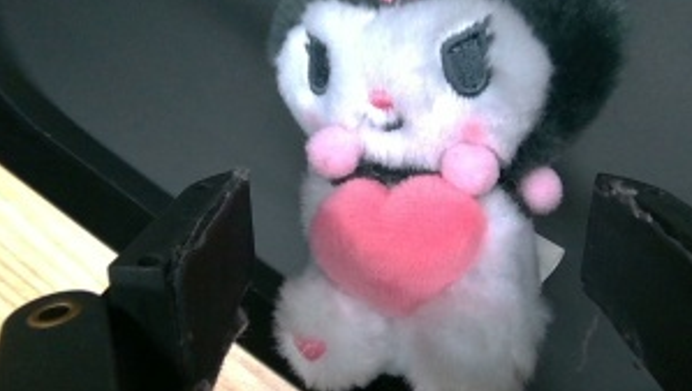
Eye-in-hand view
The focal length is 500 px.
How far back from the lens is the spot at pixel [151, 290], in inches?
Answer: 2.7
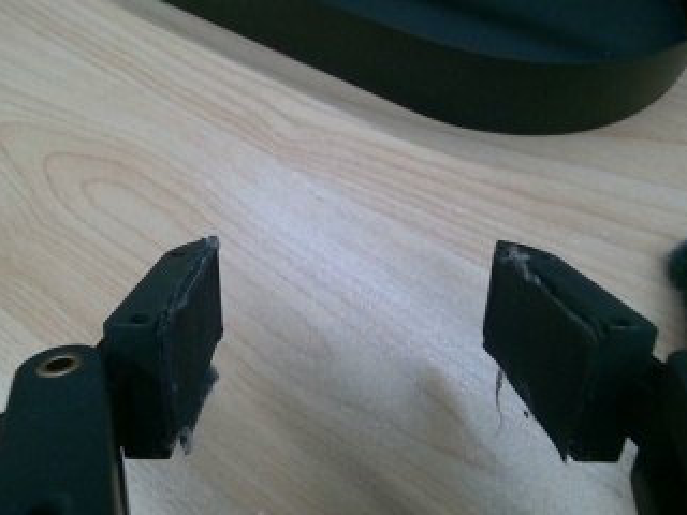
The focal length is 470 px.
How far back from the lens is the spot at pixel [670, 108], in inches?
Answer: 7.0
